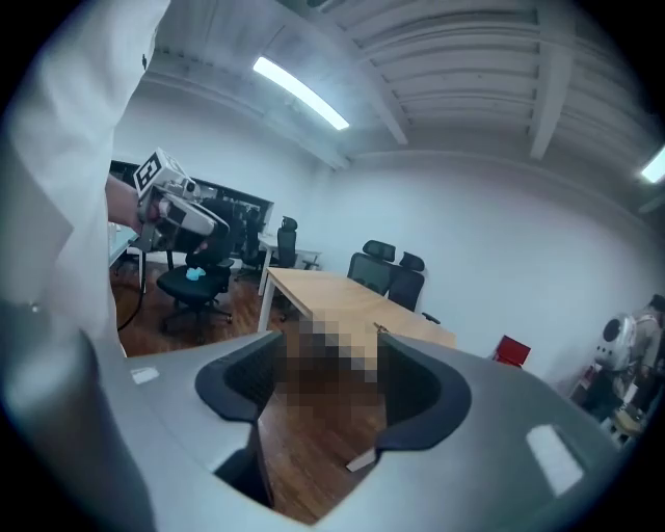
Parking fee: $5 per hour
Could you tell me how far apart the spot at (333, 165) and the table at (333, 296) really are (centimetres)?
218
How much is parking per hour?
Parking costs $5 per hour.
Tell me how far into the scene the table at (333, 296) sits, measured from the camera. I need it in centimetres.
82
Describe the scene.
This is a wide-angle view of an office-like room with white walls, a wood-look floor and a light wooden table in the middle. Several dark office chairs stand around, and someone in white on the left holds a device with a marker cube on it. Gripper jaws fill the foreground, and part of the view between them is pixelated.
Between the spot at (211, 150) and the spot at (360, 319), what's closest to the camera?
spot at (360, 319)
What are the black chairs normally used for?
Sitting on
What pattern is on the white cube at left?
Black and white square marker
